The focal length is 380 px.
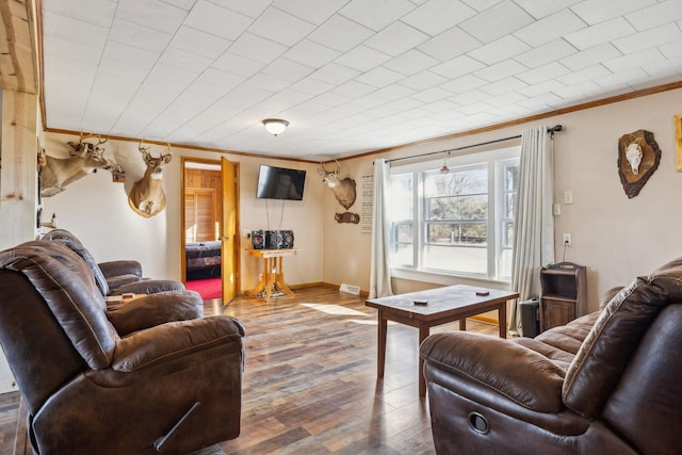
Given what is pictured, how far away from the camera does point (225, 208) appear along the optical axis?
17.9 feet

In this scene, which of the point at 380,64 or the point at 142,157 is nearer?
the point at 380,64

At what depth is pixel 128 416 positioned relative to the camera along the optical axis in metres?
1.55

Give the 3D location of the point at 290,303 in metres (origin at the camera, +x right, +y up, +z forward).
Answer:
(-0.73, -1.10, 5.51)

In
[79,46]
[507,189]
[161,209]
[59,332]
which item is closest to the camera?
[59,332]

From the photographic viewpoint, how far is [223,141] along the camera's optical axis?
5250 mm

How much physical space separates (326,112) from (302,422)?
284 cm

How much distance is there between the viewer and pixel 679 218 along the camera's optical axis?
310 centimetres

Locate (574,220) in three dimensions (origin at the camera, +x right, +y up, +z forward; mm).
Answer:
(2302, 73, 3738)

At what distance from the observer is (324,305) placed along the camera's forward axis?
17.6 feet

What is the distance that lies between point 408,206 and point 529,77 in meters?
2.83

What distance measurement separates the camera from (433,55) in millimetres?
2566

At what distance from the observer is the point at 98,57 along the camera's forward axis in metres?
2.59

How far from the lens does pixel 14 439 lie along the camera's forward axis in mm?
2043

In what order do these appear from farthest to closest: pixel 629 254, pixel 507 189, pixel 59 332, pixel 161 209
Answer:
pixel 161 209, pixel 507 189, pixel 629 254, pixel 59 332

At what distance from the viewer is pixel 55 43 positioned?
2.38 m

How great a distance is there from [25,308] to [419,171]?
4.70 metres

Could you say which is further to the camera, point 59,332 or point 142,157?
point 142,157

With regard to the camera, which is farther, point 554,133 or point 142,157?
point 142,157

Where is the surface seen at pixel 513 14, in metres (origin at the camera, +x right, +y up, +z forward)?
(0.94, 1.16, 2.07)

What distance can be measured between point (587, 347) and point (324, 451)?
1.35 m

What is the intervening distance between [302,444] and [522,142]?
3.59 metres

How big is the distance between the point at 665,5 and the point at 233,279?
18.1ft
